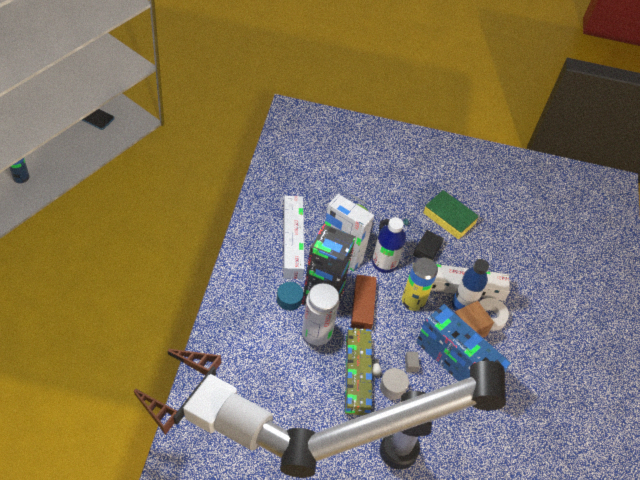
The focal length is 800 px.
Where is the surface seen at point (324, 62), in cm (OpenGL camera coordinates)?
(1.8, 69.8, -315.7)

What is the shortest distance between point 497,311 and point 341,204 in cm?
41.7

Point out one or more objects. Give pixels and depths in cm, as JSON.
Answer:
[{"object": "jar", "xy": [320, 314], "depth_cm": 155.9}, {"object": "bottle", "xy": [389, 246], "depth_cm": 170.7}]

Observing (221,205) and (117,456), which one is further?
(221,205)

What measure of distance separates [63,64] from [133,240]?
628mm

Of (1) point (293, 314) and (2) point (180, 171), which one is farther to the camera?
(2) point (180, 171)

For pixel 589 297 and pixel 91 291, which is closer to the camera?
pixel 589 297

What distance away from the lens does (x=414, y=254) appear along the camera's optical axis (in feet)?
5.96

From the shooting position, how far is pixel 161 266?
2.52 meters

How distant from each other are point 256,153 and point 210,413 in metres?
0.82

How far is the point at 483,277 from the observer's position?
1645 millimetres

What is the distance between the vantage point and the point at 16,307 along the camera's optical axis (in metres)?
2.39

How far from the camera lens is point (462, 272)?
1.76 metres

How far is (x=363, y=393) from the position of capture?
1.57 metres

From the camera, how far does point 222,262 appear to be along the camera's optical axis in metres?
1.76

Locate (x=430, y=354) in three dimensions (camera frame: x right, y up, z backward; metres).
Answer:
(0.230, -0.238, -1.671)

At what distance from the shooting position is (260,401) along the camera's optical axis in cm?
157.7

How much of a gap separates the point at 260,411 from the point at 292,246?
0.53 meters
